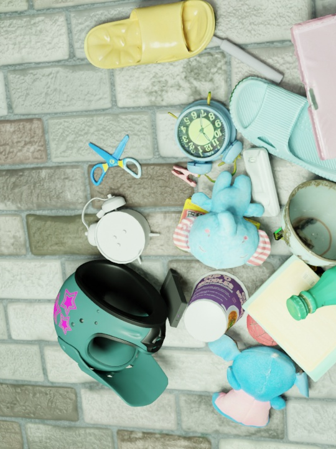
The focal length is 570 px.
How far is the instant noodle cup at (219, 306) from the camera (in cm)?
110.6
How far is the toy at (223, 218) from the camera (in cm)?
104.6
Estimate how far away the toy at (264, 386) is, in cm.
113.7
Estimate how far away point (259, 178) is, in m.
1.052
